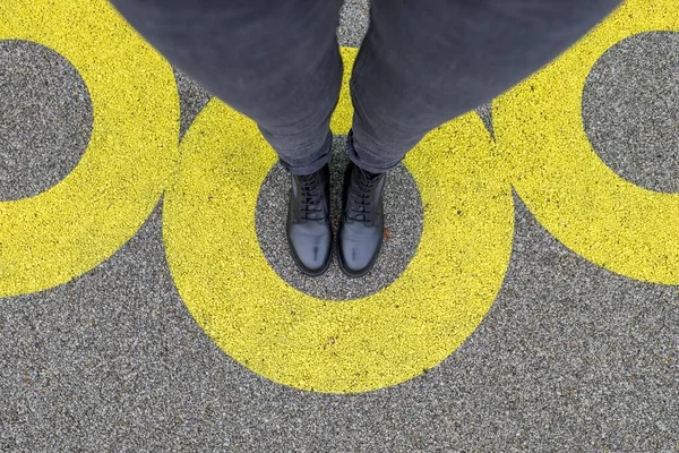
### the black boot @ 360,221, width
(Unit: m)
0.10 m

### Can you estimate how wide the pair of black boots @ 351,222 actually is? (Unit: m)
0.24 m

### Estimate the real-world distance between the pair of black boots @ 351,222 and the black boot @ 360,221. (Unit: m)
0.02 m

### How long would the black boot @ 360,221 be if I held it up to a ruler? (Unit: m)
0.26 m

